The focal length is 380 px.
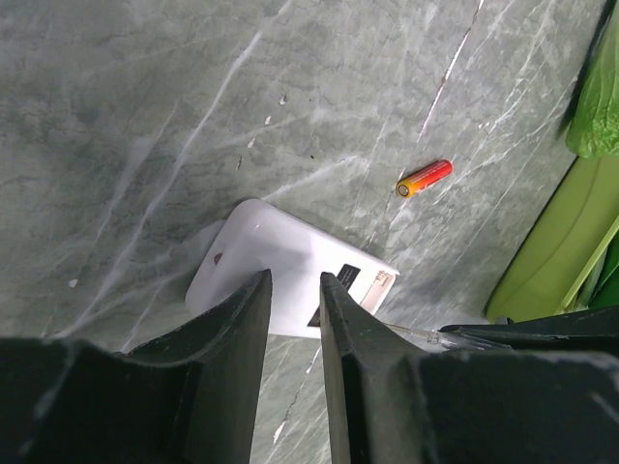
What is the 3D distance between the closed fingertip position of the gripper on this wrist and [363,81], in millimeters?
90

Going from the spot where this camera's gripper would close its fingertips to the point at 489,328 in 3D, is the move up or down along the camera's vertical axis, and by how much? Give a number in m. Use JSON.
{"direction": "down", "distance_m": 0.047}

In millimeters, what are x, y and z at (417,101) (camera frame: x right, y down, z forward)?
(57, -69, 196)

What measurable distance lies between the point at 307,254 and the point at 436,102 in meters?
0.117

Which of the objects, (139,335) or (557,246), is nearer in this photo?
(139,335)

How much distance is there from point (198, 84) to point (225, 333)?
0.252 ft

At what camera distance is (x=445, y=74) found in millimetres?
202

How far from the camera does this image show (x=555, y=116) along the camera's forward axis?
35.4cm

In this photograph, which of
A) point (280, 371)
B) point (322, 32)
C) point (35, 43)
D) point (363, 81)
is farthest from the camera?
point (280, 371)

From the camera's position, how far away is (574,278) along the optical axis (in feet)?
1.422

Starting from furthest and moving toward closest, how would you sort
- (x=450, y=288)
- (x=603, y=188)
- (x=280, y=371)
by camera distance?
(x=603, y=188) → (x=450, y=288) → (x=280, y=371)

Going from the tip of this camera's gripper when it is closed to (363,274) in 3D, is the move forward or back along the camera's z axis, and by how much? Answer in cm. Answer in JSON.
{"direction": "forward", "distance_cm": 5.3}

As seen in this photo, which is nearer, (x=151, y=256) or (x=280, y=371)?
(x=151, y=256)

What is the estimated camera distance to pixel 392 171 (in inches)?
8.26

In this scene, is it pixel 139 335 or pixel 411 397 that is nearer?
pixel 411 397

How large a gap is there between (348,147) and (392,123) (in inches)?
1.21

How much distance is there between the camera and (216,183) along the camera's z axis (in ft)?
0.450

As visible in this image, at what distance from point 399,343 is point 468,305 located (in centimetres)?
42.2

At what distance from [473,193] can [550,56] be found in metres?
0.115

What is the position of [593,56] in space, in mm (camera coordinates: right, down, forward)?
(262, -164, 345)

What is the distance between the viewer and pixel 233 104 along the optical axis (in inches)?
5.02

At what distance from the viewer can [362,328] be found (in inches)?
3.52

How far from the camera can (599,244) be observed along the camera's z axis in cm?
42.6

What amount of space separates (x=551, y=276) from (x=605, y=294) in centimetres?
5.4

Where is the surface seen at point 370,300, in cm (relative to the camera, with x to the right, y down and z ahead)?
(3.7, 3.9, 22.7)

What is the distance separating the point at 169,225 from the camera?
132 millimetres

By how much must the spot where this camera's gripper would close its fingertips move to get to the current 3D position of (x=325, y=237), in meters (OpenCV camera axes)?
(0.014, -0.016, 0.021)
